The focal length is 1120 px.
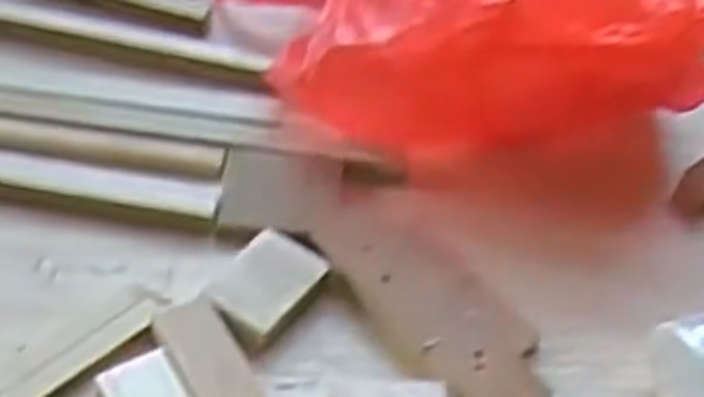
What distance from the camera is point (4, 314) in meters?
0.625

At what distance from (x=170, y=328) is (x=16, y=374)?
0.286 feet

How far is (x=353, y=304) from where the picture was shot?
0.643 meters

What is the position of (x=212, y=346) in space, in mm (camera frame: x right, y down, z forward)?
(-77, 81, 610)

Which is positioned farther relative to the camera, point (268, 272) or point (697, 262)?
point (697, 262)

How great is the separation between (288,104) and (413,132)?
8.2 cm

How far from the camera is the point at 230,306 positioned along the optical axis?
24.30 inches

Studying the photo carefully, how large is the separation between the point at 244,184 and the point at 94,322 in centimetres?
13.3

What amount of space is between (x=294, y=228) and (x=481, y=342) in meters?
0.132

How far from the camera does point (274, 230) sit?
0.662m

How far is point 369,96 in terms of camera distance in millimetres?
696

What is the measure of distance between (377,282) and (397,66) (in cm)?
13.4

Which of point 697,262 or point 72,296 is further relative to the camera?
point 697,262

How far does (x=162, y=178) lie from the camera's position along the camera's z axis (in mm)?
695

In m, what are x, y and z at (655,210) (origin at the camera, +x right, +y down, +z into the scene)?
(0.188, 0.008, 0.723)

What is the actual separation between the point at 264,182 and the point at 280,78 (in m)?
0.076

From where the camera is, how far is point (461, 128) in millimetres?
716

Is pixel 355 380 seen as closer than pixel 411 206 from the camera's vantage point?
Yes

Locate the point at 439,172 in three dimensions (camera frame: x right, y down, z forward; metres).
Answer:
(0.055, -0.016, 0.724)

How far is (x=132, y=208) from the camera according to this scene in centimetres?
68.1

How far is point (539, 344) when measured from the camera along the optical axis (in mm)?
646
